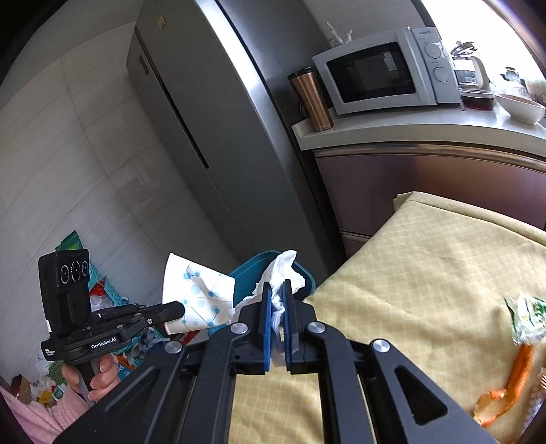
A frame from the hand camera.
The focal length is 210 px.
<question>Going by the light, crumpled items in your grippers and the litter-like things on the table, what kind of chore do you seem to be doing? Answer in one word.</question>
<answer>Tidying</answer>
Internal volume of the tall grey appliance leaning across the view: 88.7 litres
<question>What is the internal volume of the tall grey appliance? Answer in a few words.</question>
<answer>88.7 litres</answer>
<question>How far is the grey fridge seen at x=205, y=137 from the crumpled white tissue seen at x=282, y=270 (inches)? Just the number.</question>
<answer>31.9</answer>
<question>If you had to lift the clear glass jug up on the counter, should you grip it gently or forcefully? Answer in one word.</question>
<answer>Gently</answer>
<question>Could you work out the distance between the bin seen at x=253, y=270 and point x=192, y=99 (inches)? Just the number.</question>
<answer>27.0</answer>
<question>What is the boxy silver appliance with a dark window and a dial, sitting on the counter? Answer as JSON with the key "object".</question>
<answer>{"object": "microwave"}</answer>
